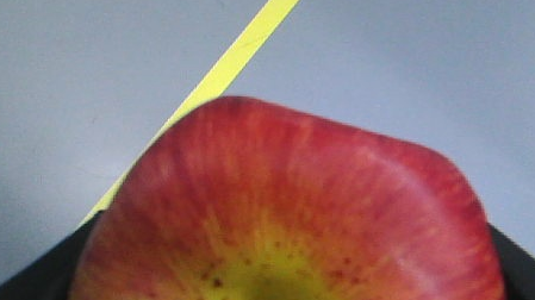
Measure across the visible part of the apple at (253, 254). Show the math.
Physical size ≈ 6.0 cm
Edges: (84, 254), (495, 254)
Apparent size = 495 − 84 = 411 px
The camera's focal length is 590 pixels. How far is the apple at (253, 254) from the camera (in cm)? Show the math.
Depth = focal length × physical size / apparent size = 590 × 6.0 / 411 = 8.6 cm
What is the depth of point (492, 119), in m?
1.128
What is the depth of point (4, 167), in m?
0.949
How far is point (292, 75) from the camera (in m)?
1.232
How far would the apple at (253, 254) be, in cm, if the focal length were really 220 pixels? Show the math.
Depth = focal length × physical size / apparent size = 220 × 6.0 / 411 = 3.2 cm
